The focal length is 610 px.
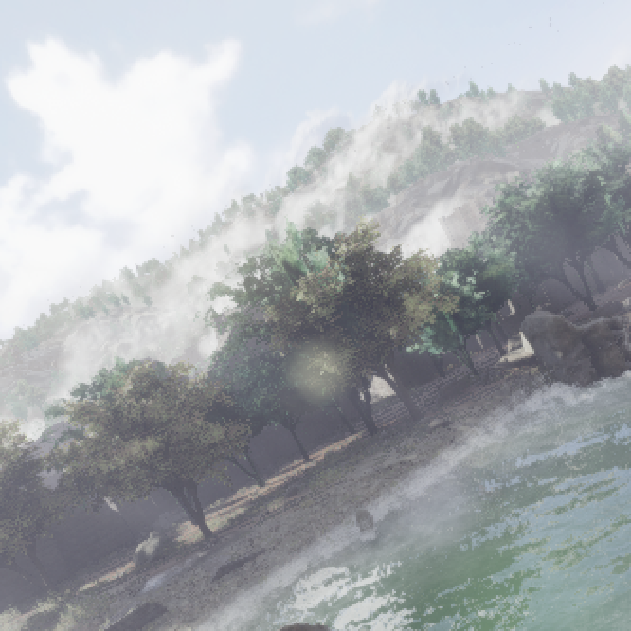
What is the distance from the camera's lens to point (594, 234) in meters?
44.0

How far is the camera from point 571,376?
1302 inches

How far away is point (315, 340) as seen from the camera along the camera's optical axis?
116 feet

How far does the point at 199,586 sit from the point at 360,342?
16.3 meters

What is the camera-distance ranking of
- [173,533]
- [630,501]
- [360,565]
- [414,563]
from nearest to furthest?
[630,501], [414,563], [360,565], [173,533]

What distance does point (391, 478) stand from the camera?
25856mm

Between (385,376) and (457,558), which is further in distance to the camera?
(385,376)

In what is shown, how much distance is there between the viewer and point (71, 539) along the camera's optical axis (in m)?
35.7

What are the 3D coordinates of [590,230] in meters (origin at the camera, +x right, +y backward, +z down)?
(19.92, -44.03, -5.80)

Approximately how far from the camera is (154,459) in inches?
981

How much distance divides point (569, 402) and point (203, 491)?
24874 millimetres

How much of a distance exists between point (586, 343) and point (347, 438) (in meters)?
16.0

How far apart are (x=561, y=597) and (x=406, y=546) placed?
7334mm

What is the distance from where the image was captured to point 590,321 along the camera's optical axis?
133ft

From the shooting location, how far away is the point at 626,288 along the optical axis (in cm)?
5026

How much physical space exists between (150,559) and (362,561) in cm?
1236

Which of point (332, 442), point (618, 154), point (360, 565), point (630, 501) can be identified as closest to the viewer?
point (630, 501)

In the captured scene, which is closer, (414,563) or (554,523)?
(554,523)

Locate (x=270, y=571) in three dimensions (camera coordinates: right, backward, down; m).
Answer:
(-1.66, -20.91, 9.36)

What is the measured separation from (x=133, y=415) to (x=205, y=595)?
312 inches

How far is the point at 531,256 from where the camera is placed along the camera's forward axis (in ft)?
150

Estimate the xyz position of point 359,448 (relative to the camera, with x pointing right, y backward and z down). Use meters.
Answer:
(2.47, -32.83, 7.53)

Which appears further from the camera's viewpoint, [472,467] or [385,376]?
[385,376]
